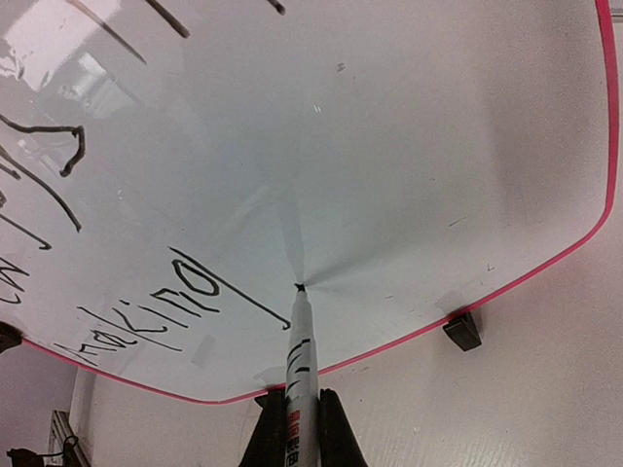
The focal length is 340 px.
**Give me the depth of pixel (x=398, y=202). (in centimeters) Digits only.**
11.7

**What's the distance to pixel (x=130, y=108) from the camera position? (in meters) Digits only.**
0.079

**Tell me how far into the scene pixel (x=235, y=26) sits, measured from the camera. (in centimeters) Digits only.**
6.8

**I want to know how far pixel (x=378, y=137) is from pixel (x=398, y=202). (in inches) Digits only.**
1.2

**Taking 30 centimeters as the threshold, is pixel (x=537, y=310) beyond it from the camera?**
No.

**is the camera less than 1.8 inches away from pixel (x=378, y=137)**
No.

